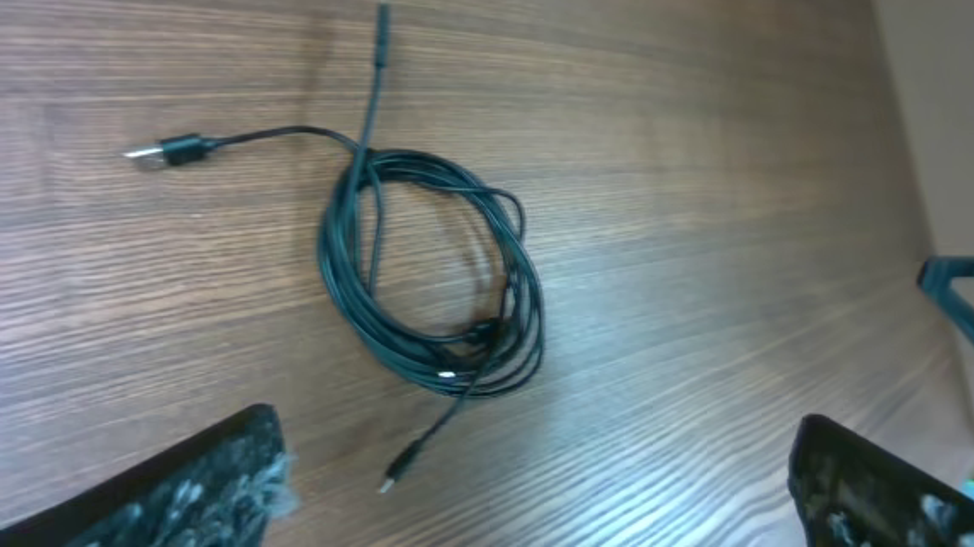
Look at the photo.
1. Move the end effector until it points at the small plug at (182, 148) — how far in each direction, sideways and vertical? Answer in a sentence.
Translate 159 mm to the left and 3 mm up.
